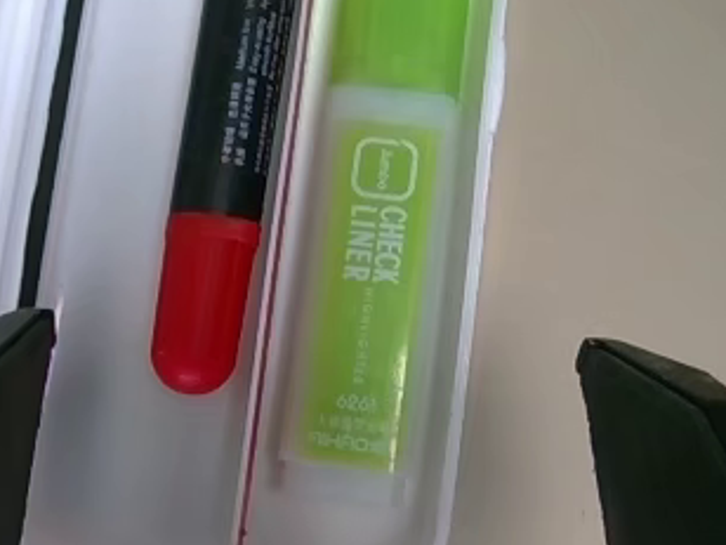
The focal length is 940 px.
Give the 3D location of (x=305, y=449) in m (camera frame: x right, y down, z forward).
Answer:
(-0.011, 0.032, 0.166)

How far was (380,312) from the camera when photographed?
170 millimetres

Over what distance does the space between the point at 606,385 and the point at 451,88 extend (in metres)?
0.080

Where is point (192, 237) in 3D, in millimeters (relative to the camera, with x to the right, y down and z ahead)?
(-31, -6, 170)

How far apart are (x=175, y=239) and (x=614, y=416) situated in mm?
89

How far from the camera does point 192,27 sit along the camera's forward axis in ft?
0.622

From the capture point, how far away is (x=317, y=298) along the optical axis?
172 millimetres

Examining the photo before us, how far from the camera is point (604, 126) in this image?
192 millimetres

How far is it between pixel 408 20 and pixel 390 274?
0.049 metres

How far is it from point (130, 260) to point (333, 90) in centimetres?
5.1

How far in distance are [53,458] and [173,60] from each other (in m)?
0.083

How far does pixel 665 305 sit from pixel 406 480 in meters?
0.060

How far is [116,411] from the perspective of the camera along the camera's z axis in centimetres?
17.3

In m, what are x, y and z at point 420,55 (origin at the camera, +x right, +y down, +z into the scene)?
(0.010, -0.040, 0.179)

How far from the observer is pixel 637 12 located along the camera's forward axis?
0.644ft

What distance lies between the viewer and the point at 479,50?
0.600 ft

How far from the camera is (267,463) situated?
0.171 metres

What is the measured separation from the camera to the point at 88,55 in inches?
7.42
